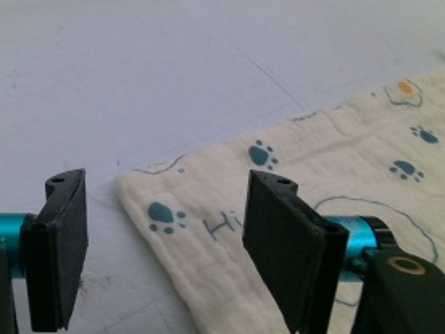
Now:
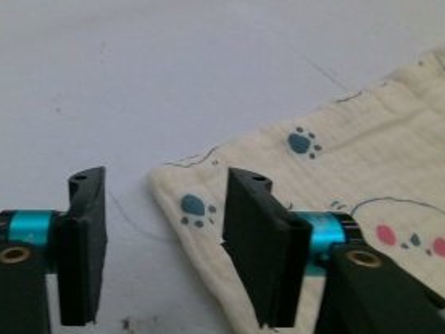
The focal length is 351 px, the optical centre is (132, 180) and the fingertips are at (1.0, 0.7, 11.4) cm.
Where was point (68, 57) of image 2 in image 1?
[25, 38]
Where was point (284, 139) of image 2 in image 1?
[245, 151]
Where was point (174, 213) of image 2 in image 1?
[142, 220]
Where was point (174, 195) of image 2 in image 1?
[142, 202]
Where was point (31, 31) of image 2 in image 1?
out of view
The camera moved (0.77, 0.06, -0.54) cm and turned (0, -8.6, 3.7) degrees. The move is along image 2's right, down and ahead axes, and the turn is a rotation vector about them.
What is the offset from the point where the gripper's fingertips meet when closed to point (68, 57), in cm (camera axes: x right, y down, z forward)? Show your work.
In image 1: (25, 38)
Lens distortion: small
Without the rotation = (25, 38) rotated by (0, 8.6, -3.7) degrees = (72, 48)
Disparity in y = 48 − 57 = -9 px, too small to triangulate
Depth by eye ≈ 20.9 cm
Right of the camera = (x − centre x) × depth / focal length = (68 − 132) × 20.9 / 351 = -3.8 cm
Down from the camera = (y − centre y) × depth / focal length = (57 − 180) × 20.9 / 351 = -7.3 cm
Offset = (right, down, depth) − fingertips = (-3.8, -7.3, 20.9) − (1.0, 0.7, 11.4) = (-4.8, -8.0, 9.5) cm
Between the fingers? no
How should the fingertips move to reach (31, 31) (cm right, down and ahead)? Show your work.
In image 1: out of view, so can't triangulate
Depth by eye ≈ 22.6 cm
Right of the camera = (x − centre x) × depth / focal length = (31 − 132) × 22.6 / 351 = -6.5 cm
Down from the camera = (y − centre y) × depth / focal length = (31 − 180) × 22.6 / 351 = -9.6 cm
Offset = (right, down, depth) − fingertips = (-6.5, -9.6, 22.6) − (1.0, 0.7, 11.4) = (-7.5, -10.3, 11.2) cm
Between the fingers? no
